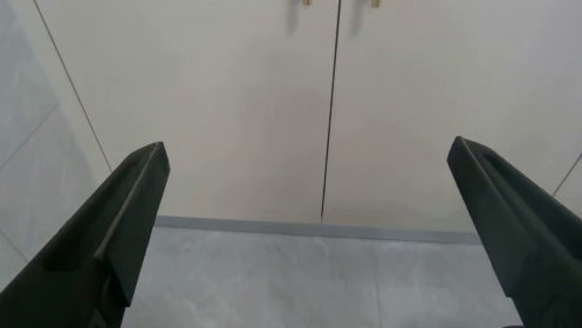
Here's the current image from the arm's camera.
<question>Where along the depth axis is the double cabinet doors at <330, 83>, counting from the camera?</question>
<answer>Maybe 21.0 inches.</answer>
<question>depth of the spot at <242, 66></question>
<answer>About 20.6 inches from the camera.</answer>
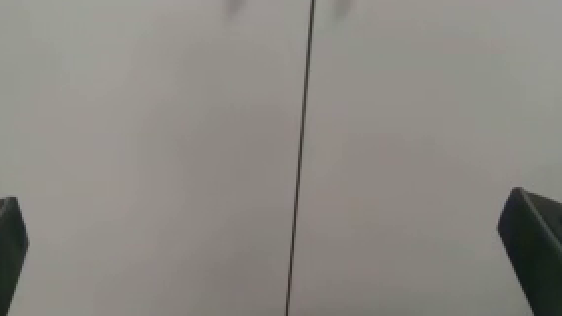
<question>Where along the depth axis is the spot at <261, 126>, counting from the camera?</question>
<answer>Maybe 22.1 inches.</answer>
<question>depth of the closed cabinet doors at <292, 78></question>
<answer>About 21.0 inches from the camera.</answer>
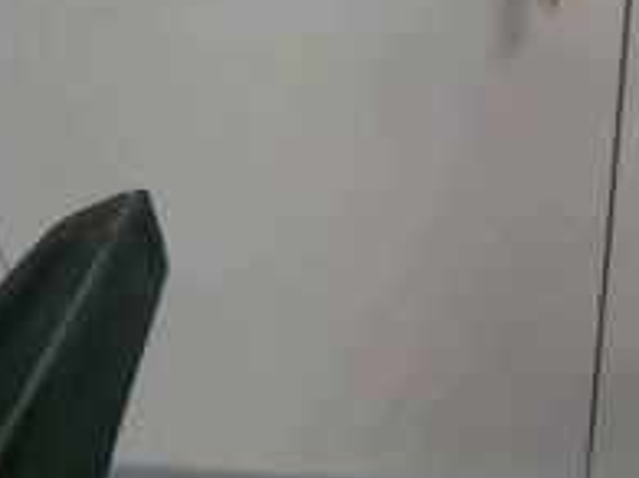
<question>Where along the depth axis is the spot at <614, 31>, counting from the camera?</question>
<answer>Maybe 20.3 inches.</answer>
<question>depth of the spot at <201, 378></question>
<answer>About 30.3 inches from the camera.</answer>
